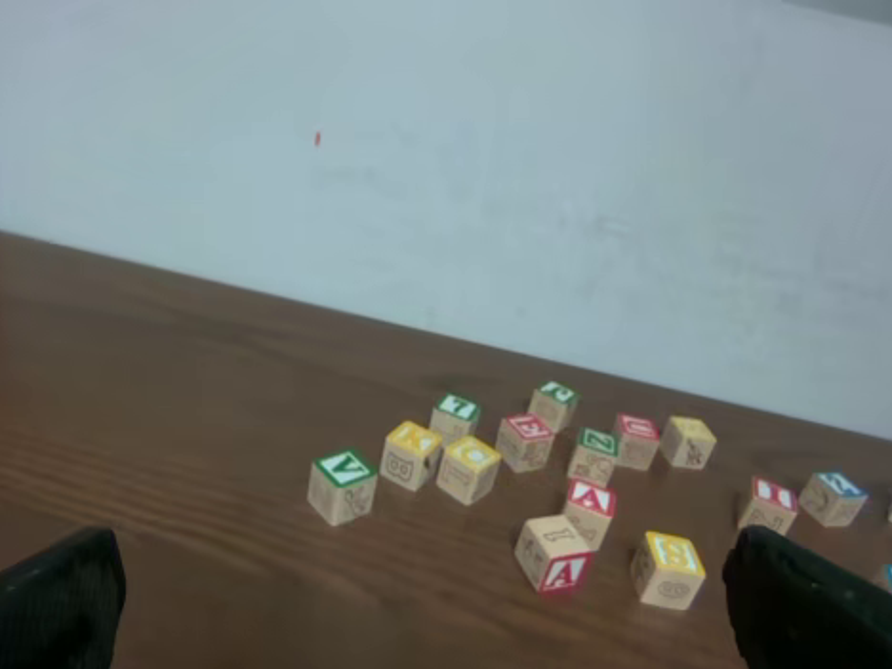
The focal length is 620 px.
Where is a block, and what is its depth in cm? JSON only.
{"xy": [553, 553], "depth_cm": 34.6}
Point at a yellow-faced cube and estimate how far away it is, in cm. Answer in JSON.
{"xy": [467, 473], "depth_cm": 40.6}
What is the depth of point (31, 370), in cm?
45.6
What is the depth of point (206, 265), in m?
0.66
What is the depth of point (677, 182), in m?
0.56
